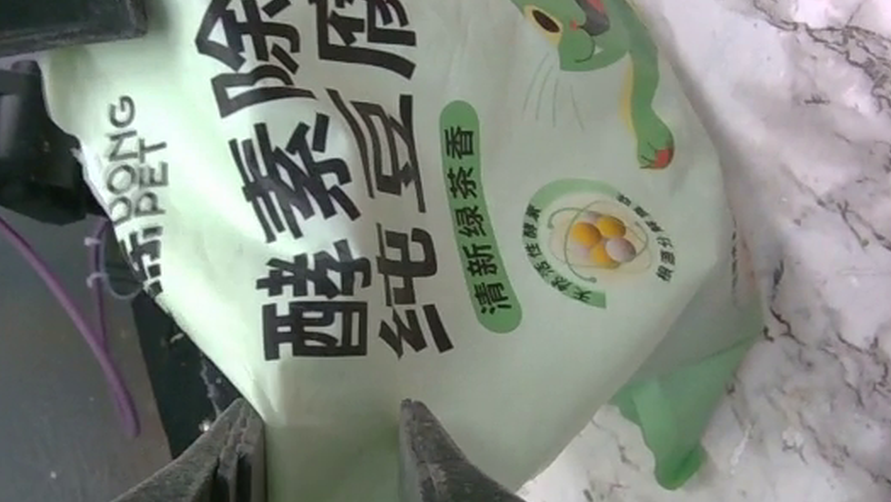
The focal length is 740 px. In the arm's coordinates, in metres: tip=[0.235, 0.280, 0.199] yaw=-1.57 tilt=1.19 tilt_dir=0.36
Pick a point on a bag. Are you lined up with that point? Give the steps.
Bag: at (402, 167)
Spot straight below the gripper: (660, 432)
Gap right in the image ~ 0.010 m, ignoring height (the point only appears left of the landing spot because of the viewpoint)
Gap up in the image ~ 0.052 m
Image right, in the arm's axes = (cos(yaw), sin(yaw)) = (cos(-1.57), sin(-1.57)) = (0.001, -1.000)
Image up, in the arm's axes = (-sin(yaw), cos(yaw)) = (1.000, 0.001)
Move = gap right * image right + gap up * image up = 0.010 * (0.001, -1.000) + 0.052 * (1.000, 0.001) = (0.052, -0.010) m
New position = tip + move = (0.235, 0.280) + (0.052, -0.010) = (0.287, 0.270) m
Distance to move = sqrt(0.052**2 + (-0.010)**2) = 0.053 m
Lined up (within 0.02 m)? 0.053 >= 0.02, so no
